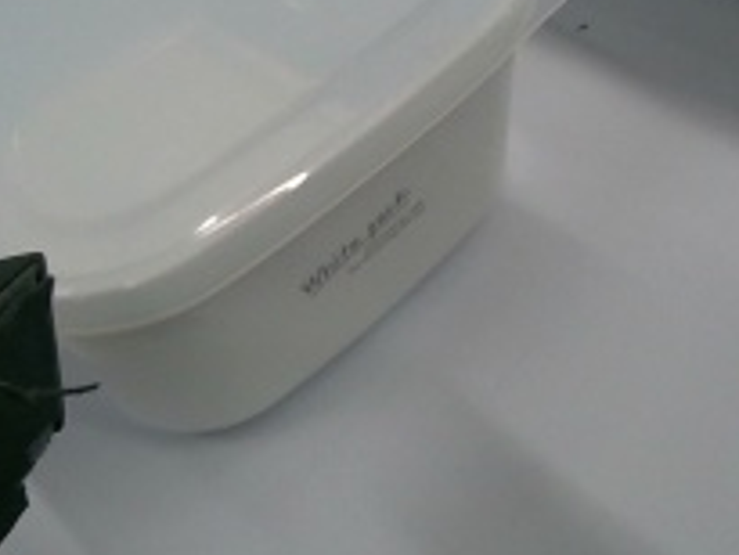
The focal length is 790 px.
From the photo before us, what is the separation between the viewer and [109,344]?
124 millimetres

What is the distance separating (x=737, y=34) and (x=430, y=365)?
12.4 cm

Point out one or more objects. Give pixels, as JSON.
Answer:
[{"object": "container", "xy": [185, 113]}]

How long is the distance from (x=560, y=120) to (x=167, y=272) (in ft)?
0.40

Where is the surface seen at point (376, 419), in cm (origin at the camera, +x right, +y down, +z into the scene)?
(0.1, 2.9, 16.2)

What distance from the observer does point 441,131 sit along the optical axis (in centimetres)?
14.2

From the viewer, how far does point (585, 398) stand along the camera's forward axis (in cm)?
15.9

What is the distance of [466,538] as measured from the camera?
148 millimetres

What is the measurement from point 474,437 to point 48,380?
0.10 meters

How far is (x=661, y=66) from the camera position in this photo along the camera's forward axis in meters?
0.20

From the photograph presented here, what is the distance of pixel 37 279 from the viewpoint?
0.08 meters

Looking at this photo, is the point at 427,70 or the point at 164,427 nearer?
the point at 427,70

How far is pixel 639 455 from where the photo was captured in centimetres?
15.2

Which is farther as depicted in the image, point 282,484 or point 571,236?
point 571,236

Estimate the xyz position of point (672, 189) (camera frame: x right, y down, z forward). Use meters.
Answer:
(0.070, -0.021, 0.182)

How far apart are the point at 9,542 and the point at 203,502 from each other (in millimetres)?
40

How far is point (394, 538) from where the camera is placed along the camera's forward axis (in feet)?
0.49

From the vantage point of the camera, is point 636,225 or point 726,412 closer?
point 726,412
